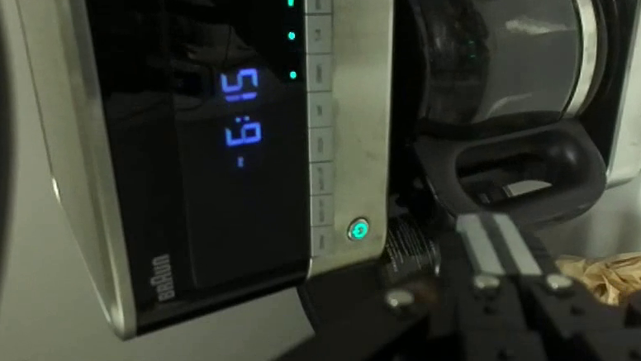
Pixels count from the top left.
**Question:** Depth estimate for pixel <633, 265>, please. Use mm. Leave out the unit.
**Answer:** 387

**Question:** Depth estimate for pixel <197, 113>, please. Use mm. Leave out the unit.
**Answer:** 250

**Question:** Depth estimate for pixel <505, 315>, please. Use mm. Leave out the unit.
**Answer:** 113

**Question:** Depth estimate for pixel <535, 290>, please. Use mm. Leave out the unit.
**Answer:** 126

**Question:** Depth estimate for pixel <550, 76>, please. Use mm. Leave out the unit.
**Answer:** 344

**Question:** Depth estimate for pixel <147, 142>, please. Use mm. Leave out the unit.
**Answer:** 247

